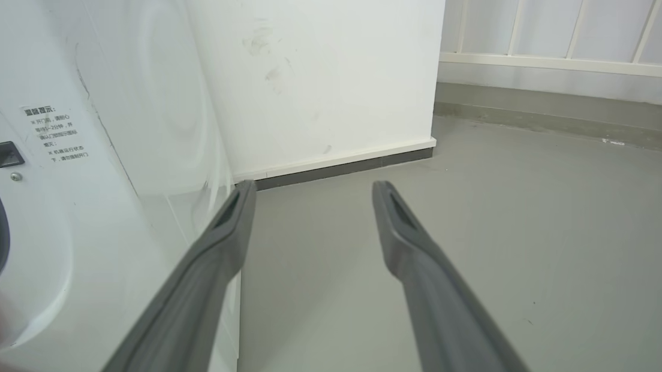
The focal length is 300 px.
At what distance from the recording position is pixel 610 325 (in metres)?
0.569

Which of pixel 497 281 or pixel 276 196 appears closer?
pixel 497 281

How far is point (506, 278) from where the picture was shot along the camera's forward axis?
67.0 centimetres

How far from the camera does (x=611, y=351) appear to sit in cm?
53.3

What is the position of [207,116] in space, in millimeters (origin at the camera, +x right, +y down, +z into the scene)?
(-284, -160, 656)

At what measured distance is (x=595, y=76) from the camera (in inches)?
50.49

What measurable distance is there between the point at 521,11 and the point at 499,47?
6.12 inches

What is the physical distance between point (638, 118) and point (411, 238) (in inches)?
60.96

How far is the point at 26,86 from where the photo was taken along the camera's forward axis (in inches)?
7.57

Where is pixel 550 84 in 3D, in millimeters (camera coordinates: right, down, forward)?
(998, -463, 1374)

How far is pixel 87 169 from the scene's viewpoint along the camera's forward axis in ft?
0.776

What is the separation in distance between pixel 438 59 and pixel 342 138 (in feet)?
1.203

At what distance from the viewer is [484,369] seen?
60mm

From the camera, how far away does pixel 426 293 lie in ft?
0.252

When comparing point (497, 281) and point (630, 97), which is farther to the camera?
point (630, 97)

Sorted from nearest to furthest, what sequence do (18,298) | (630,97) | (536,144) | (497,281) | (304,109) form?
(18,298), (497,281), (304,109), (536,144), (630,97)

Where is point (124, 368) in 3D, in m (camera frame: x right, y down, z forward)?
(-0.039, 0.035, 0.054)

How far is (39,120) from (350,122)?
0.804 meters

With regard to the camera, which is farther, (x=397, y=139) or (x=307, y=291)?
(x=397, y=139)

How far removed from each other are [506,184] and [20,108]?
106.7 cm

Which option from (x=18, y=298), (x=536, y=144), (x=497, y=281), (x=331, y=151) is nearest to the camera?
(x=18, y=298)

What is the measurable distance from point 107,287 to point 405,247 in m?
0.366

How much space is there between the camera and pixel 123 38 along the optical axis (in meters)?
0.283
